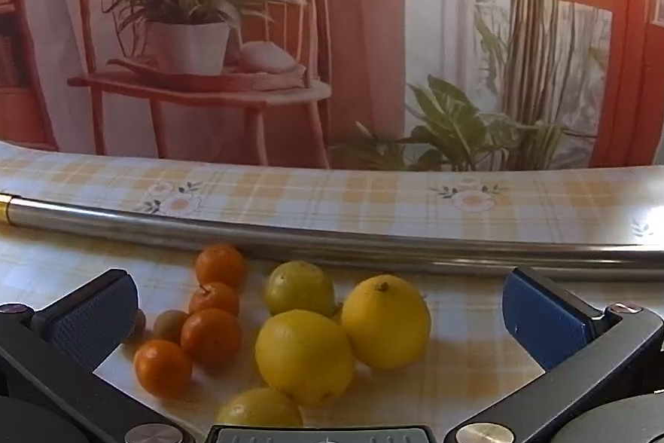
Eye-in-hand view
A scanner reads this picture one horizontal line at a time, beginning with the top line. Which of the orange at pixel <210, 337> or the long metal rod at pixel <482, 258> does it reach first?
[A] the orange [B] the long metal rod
B

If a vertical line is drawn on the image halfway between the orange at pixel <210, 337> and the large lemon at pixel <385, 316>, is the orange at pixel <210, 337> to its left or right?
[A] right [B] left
B

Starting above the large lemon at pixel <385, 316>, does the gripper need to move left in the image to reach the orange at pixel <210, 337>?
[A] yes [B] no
A

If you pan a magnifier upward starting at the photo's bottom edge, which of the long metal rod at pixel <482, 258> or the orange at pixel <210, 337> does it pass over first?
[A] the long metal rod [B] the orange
B

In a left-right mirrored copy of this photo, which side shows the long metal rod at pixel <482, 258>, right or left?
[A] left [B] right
A

